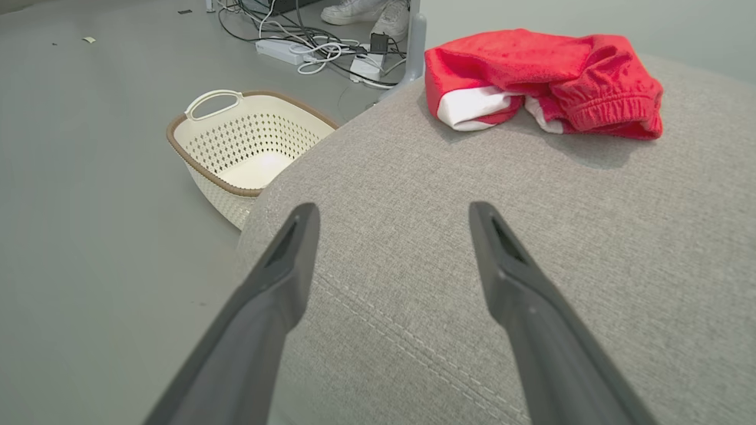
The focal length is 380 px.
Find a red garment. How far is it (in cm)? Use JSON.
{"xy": [582, 84], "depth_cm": 23.9}
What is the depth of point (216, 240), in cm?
66.3
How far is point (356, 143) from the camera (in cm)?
29.5
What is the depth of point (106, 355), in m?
0.50
